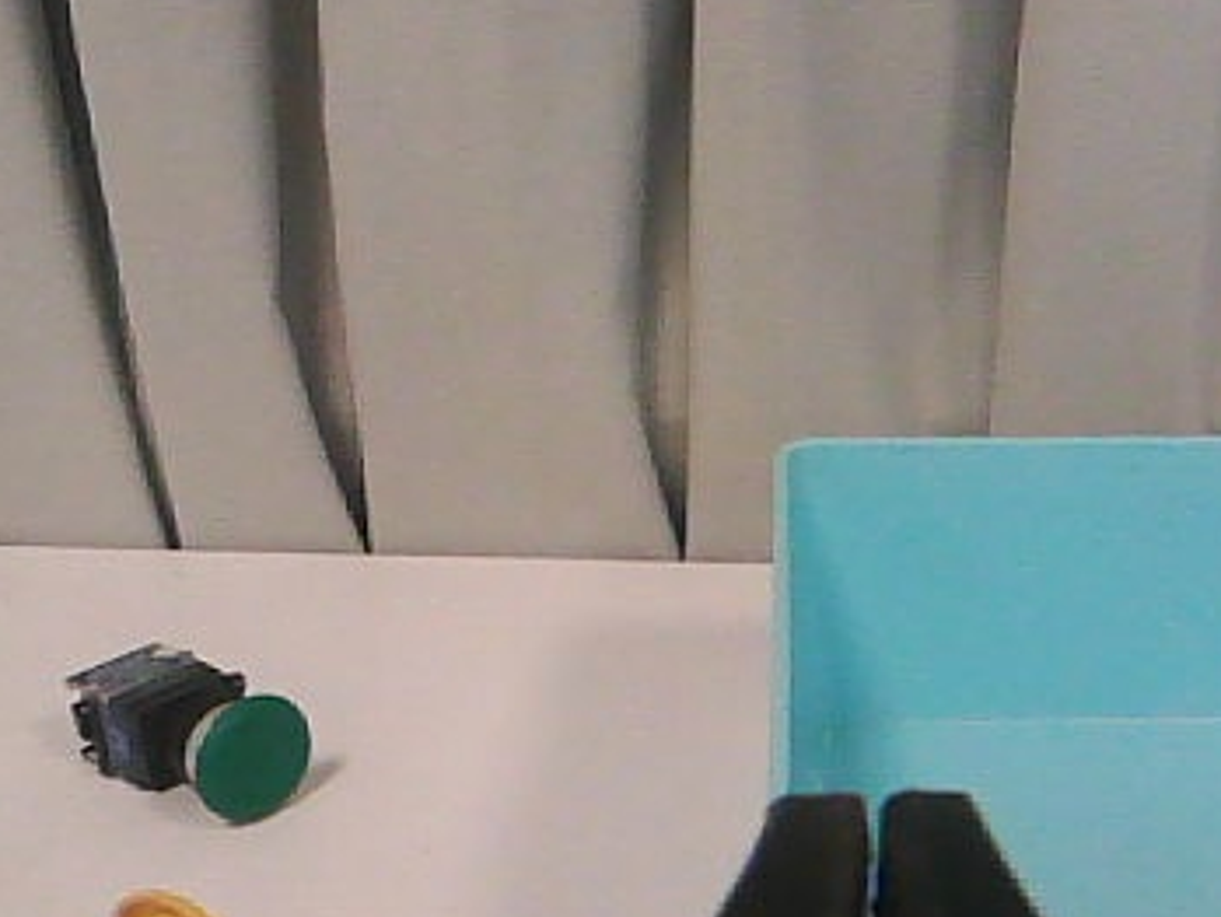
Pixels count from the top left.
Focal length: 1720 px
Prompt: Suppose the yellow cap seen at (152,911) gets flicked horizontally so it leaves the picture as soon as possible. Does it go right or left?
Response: Left.

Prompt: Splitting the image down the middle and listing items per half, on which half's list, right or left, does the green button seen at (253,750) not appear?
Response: Right.

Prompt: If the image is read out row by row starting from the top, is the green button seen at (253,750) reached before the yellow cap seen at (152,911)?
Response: Yes.

